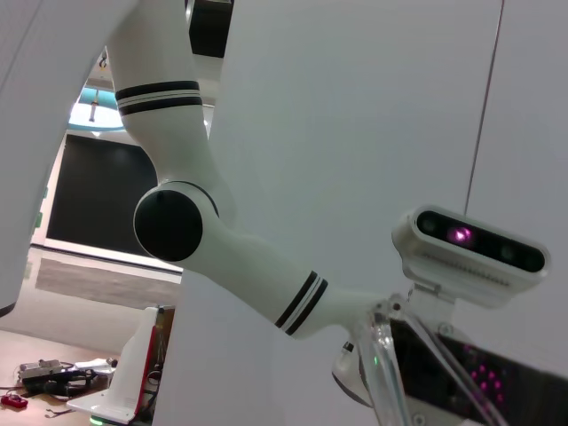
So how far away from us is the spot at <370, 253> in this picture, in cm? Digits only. 77.1
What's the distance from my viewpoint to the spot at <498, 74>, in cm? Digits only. 78.4
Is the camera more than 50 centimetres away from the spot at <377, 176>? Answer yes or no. yes
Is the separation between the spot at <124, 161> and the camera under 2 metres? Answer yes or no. no
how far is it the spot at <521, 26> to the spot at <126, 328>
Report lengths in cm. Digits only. 385.9
